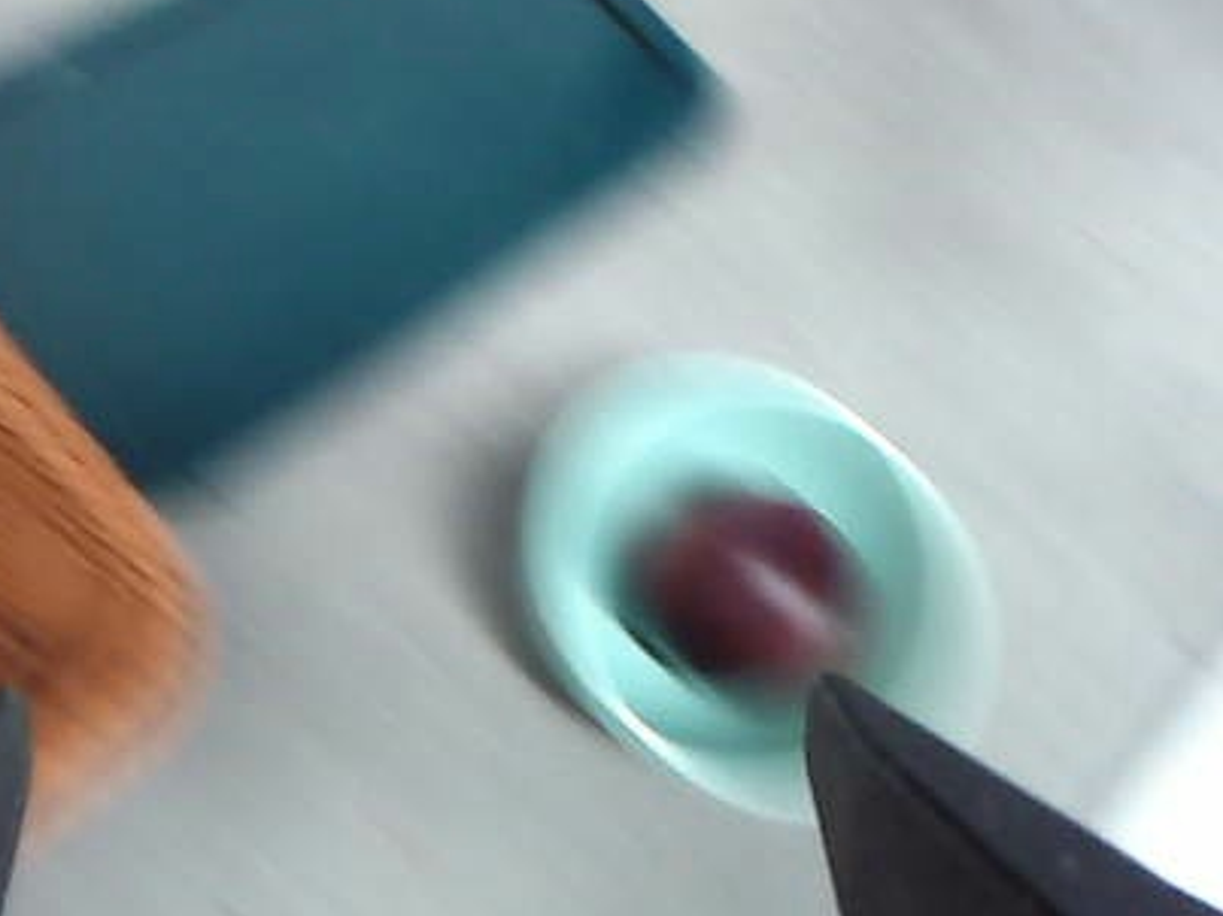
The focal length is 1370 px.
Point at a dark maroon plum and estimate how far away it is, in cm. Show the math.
Position in the image: (748, 586)
Edge pixels: (640, 583), (853, 594)
Apparent span = √((853 − 640)² + (594 − 583)²) = 213 px
Actual span ≈ 5.8 cm
Depth = focal length × actual span ÷ apparent span = 1370 × 5.8 ÷ 213 = 37.3 cm
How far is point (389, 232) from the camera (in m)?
0.46
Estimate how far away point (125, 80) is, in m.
0.46
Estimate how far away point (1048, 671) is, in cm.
44.3
